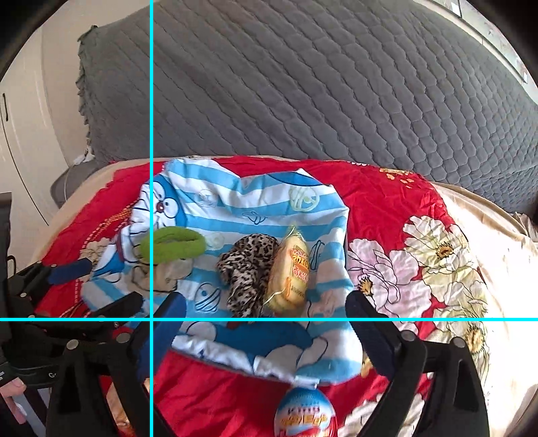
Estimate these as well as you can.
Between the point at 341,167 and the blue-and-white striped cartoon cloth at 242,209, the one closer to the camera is the blue-and-white striped cartoon cloth at 242,209.
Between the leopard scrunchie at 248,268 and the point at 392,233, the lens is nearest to the leopard scrunchie at 248,268.
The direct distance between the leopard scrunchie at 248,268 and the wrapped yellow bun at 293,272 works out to 49 millimeters.
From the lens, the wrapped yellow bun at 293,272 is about 197 millimeters away.
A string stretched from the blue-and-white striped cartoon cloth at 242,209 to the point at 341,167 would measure 232 millimeters.
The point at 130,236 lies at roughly 246 millimeters from the camera.
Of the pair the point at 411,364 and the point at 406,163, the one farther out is the point at 406,163.
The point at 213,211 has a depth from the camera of 316 millimeters.
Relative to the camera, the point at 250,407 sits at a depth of 145 millimeters.
